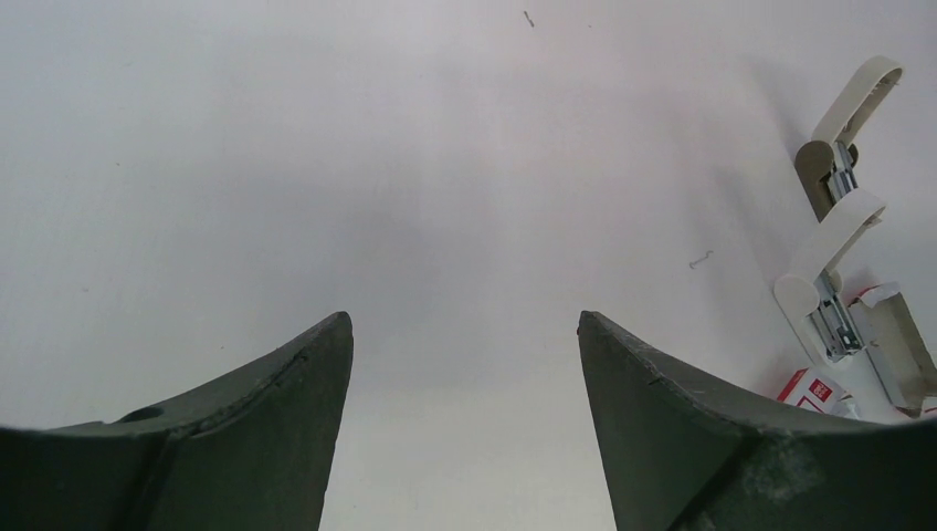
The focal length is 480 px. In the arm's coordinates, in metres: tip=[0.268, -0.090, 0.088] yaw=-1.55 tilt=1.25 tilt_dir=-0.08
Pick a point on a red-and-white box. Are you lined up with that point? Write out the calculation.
Red-and-white box: at (811, 392)
Spot straight below the gripper: (419, 364)
Error right in the picture ≈ 0.218 m
Error up in the picture ≈ -0.011 m
Picture right, in the arm's axes = (cos(yaw), sin(yaw)) = (cos(-1.55), sin(-1.55)) = (0.021, -1.000)
Picture up, in the arm's axes = (-sin(yaw), cos(yaw)) = (1.000, 0.021)
Move = error right × picture right + error up × picture up = 0.218 × (0.021, -1.000) + (-0.011) × (1.000, 0.021) = (-0.006, -0.218) m
Target = tip + move = (0.268, -0.090) + (-0.006, -0.218) = (0.262, -0.308) m
Length of the move = √((-0.006)² + (-0.218)²) = 0.218 m
Lined up (within 0.02 m)? 0.218 ≥ 0.02, so no
